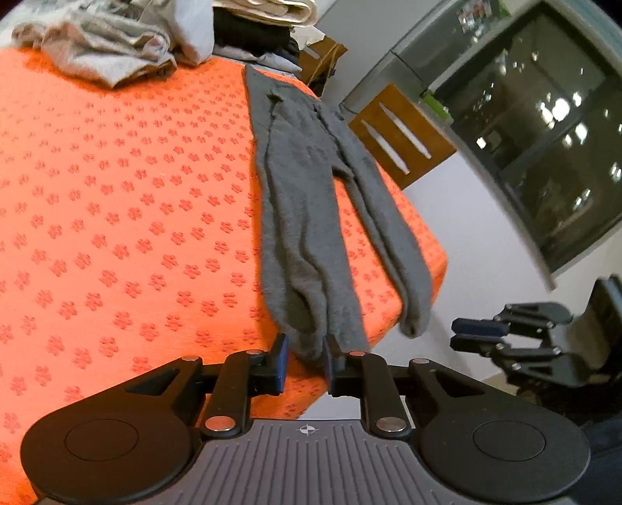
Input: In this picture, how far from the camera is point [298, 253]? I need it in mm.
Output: 244 mm
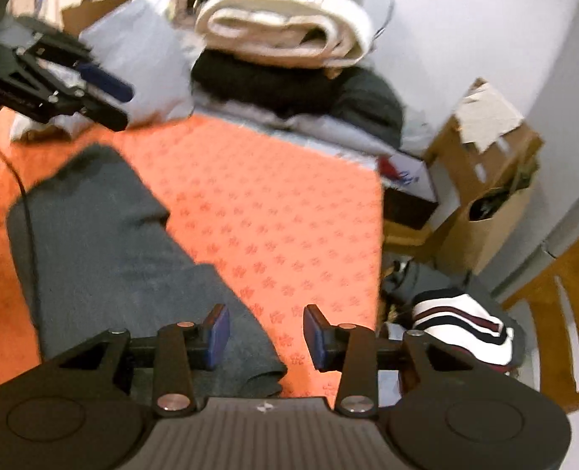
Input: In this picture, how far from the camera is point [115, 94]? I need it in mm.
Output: 220 mm
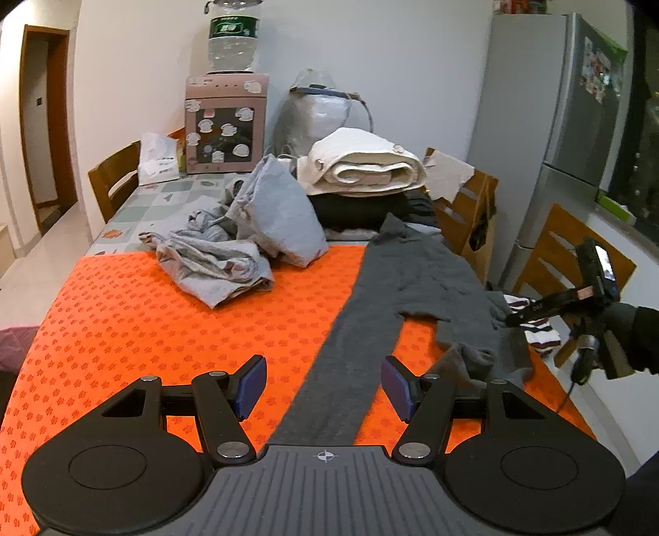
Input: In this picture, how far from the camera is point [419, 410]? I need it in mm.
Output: 77 mm
